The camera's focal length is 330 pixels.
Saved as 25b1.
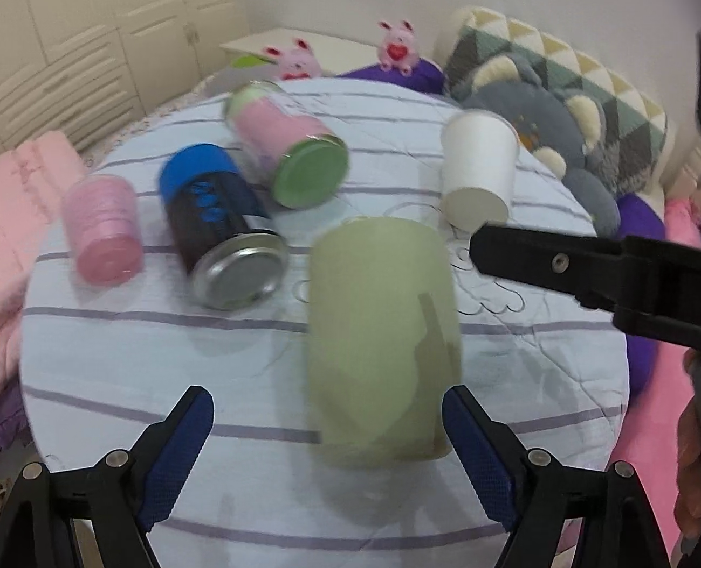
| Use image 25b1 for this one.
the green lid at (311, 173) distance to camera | 23 centimeters |
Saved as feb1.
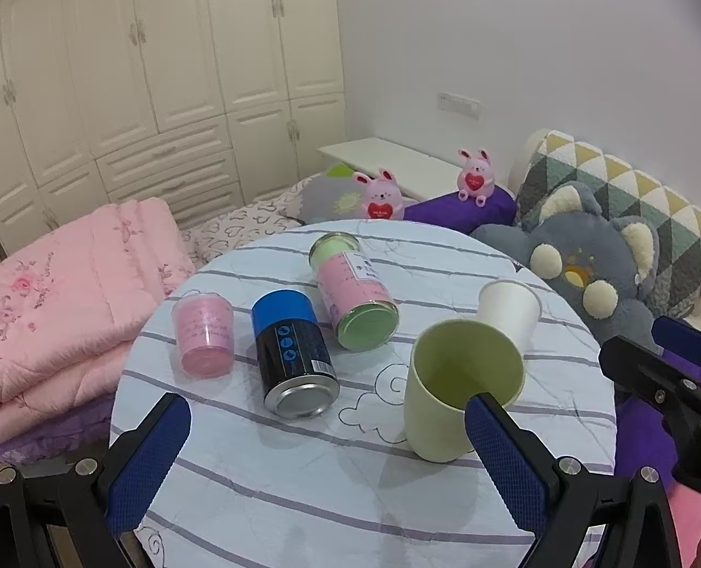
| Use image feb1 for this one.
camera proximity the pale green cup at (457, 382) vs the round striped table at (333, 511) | the round striped table |
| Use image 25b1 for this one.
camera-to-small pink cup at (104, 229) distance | 18 centimeters |
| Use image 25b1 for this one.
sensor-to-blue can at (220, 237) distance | 16 centimeters |
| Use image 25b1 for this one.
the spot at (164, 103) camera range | 151 centimeters |
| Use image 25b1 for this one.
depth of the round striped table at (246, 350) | 19 centimeters |
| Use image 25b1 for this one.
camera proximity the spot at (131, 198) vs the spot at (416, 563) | the spot at (416, 563) |
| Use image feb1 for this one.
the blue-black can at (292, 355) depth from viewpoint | 26 centimeters |
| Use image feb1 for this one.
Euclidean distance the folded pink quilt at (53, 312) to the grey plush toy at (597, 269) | 140 centimeters |
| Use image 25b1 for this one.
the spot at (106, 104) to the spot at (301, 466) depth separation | 106 centimeters |
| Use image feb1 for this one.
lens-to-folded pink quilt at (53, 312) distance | 61 centimeters |
